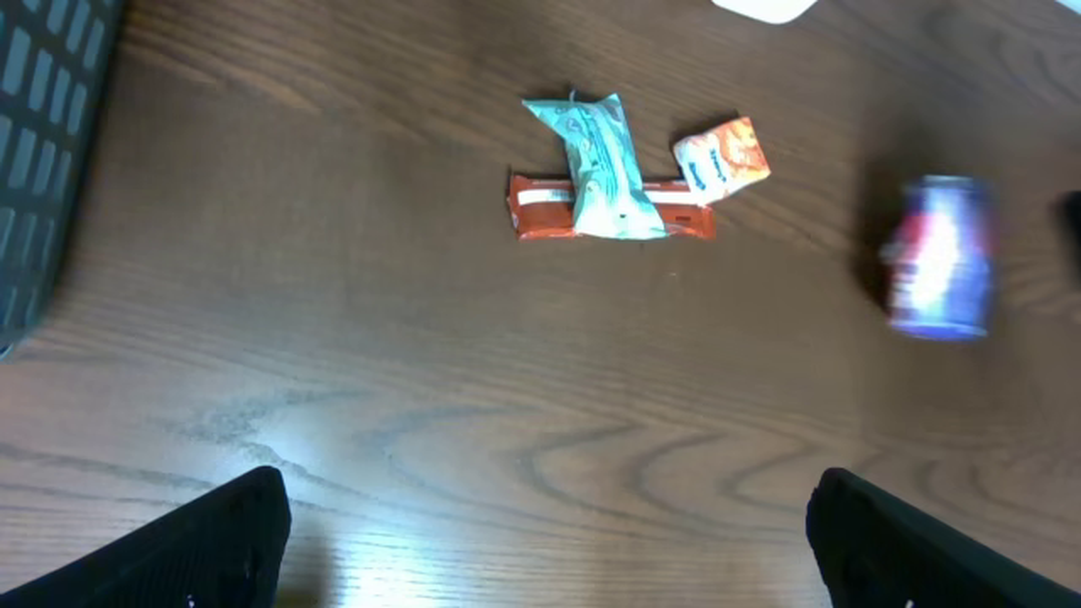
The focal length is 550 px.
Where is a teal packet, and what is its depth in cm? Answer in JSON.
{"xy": [617, 213], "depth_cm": 37.8}
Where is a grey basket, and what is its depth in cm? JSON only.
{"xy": [58, 32], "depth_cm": 25.7}
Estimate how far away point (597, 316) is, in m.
0.440
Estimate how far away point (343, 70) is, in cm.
37.5
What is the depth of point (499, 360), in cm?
41.4
